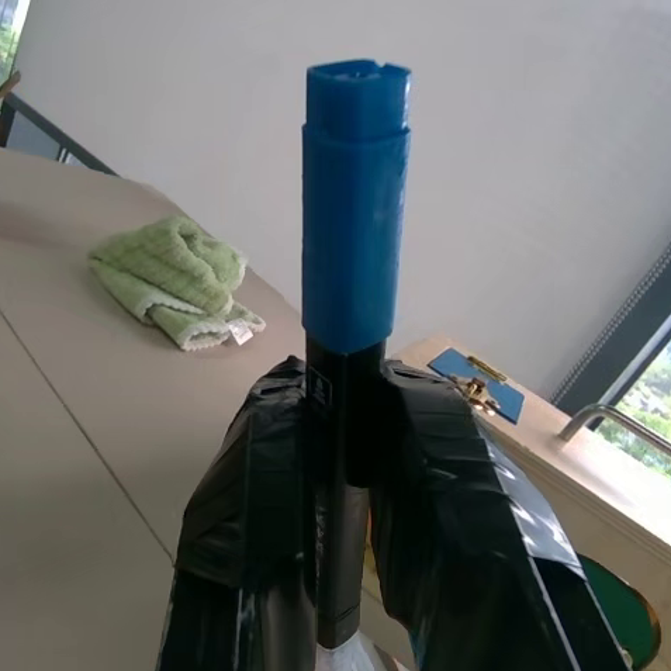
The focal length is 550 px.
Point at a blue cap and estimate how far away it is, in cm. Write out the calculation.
Location: (355, 213)
Opposite edges: (356, 61), (356, 350)
Span in pixels = 350 - 61 = 289 px
Actual span ~ 3.7 cm
Depth = focal length * actual span / span in pixels = 550 * 3.7 / 289 = 7.0 cm
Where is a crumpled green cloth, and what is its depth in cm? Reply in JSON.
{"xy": [177, 283], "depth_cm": 46.3}
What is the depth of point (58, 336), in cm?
38.6
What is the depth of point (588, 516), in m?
0.24
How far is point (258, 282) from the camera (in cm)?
68.1
